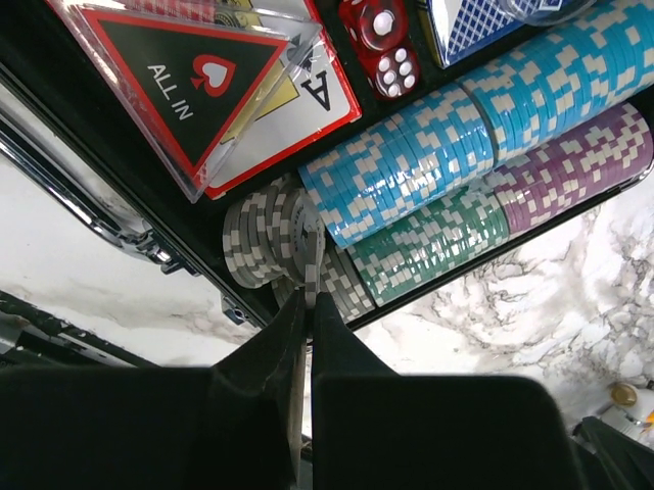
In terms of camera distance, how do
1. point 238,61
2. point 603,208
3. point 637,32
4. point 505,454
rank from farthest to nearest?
1. point 603,208
2. point 637,32
3. point 238,61
4. point 505,454

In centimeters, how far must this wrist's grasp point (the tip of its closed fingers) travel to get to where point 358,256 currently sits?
3.7

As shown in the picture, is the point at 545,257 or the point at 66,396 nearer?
the point at 66,396

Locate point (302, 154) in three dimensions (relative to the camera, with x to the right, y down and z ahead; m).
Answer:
(-0.010, -0.036, 0.152)

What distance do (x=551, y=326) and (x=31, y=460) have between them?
373 mm

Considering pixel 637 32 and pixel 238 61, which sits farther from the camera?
pixel 637 32

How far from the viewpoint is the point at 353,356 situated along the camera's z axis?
3.35 inches

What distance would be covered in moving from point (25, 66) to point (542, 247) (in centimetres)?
27.9

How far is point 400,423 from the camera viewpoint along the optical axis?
0.103 feet

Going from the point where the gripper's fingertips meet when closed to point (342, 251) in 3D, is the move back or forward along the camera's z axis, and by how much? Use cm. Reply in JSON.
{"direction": "forward", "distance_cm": 3.2}

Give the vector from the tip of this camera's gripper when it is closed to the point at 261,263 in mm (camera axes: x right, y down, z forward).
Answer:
(-20, -13, 6)

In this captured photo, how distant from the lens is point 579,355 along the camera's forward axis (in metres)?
0.39

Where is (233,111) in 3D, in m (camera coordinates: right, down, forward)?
(-0.030, -0.043, 0.124)

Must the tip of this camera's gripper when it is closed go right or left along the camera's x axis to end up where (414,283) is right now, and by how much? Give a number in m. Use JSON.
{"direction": "right", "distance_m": 0.045}

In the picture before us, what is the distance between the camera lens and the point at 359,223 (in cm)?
15.1

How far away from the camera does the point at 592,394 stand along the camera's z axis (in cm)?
45.8

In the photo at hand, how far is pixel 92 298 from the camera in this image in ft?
0.66

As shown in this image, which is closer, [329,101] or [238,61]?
[238,61]

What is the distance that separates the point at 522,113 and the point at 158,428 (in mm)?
151

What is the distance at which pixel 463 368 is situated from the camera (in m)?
0.34

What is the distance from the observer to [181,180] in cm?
13.4

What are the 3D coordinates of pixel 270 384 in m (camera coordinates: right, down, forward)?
(-0.010, 0.022, 0.066)

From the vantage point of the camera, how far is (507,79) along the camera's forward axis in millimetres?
140

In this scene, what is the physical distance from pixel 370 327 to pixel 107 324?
159 mm

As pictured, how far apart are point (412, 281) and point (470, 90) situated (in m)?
0.08

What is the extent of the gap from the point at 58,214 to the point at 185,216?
0.229 ft

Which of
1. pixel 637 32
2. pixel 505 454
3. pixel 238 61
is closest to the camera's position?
pixel 505 454
